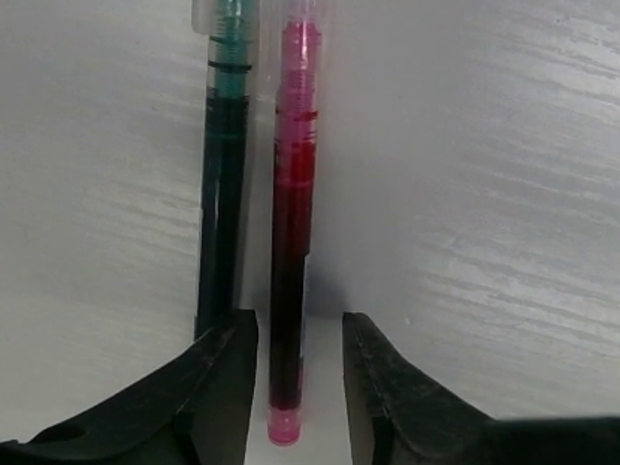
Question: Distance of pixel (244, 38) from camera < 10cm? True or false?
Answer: False.

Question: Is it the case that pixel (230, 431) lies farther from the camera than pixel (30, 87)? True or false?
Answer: False.

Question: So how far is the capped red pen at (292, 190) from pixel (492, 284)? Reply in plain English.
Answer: That's roughly 5.7cm.

